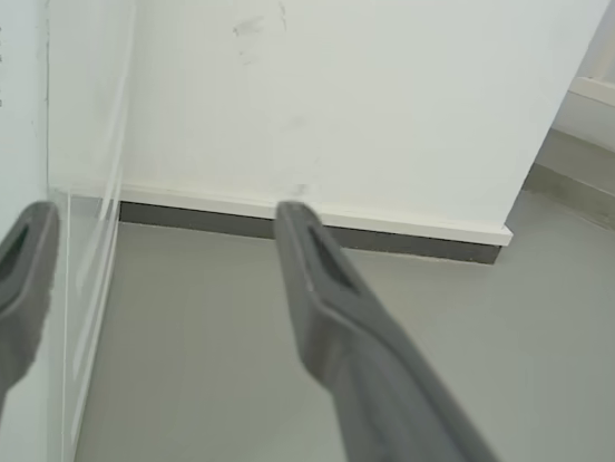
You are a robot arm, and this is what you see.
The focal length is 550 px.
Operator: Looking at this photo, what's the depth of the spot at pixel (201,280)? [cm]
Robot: 88.7 cm.
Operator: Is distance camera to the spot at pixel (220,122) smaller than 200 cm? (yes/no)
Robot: Yes.
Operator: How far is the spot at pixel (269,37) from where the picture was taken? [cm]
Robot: 82.4 cm.
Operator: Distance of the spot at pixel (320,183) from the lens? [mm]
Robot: 973 mm.
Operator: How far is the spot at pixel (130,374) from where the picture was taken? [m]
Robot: 0.703 m.
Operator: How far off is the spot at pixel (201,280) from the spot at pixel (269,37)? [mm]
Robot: 394 mm.
